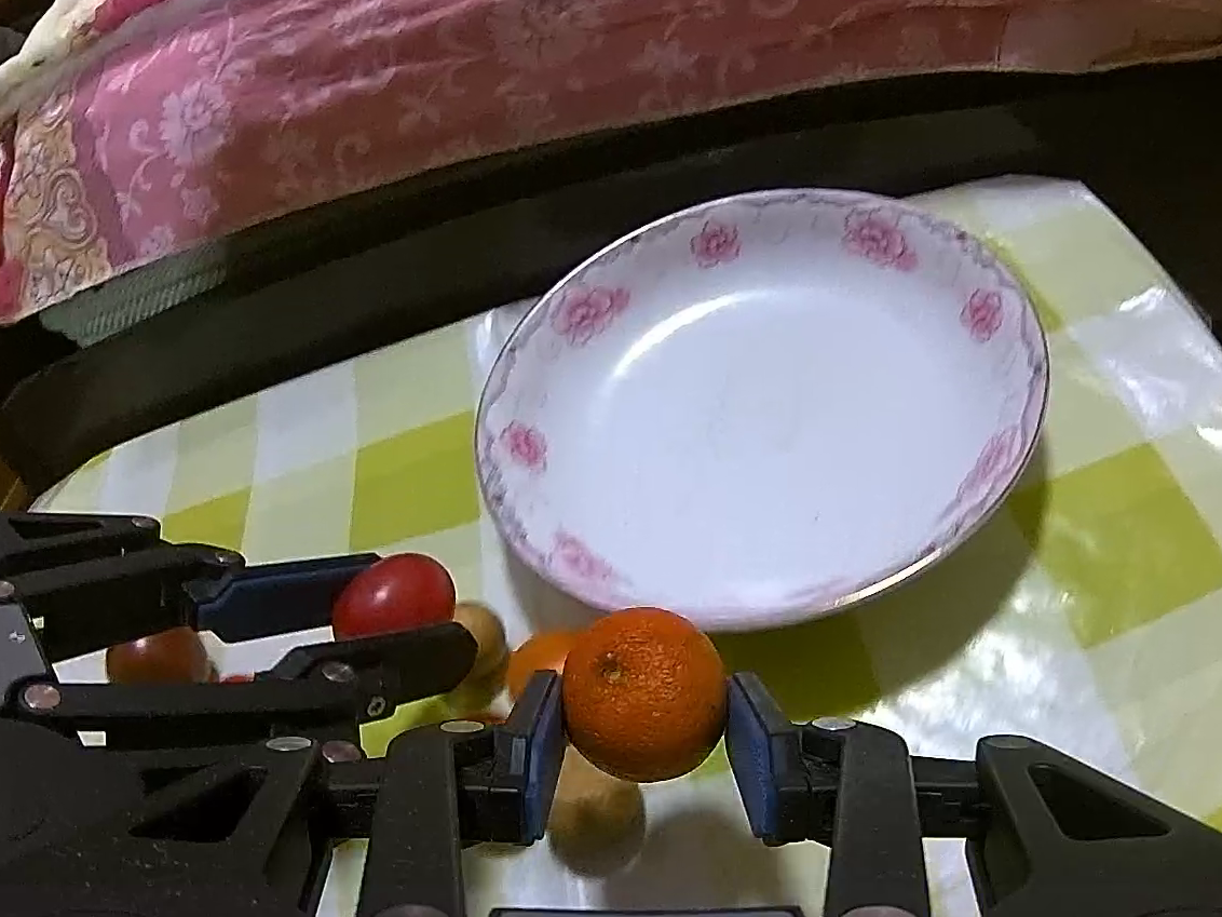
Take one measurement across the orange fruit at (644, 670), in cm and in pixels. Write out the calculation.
Actual size: about 3.1 cm
Opposite edges: (644, 608), (644, 781)
Apparent size = 781 - 608 = 173 px
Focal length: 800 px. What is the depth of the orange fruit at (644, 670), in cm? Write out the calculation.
Distance from the camera = focal length * actual size / apparent size = 800 * 3.1 / 173 = 14.3 cm
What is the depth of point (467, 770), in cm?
9.7
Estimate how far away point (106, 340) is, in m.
0.360
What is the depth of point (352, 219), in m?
0.333
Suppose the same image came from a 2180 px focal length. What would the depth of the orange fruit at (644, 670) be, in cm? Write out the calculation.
Distance from the camera = focal length * actual size / apparent size = 2180 * 3.1 / 173 = 39.1 cm
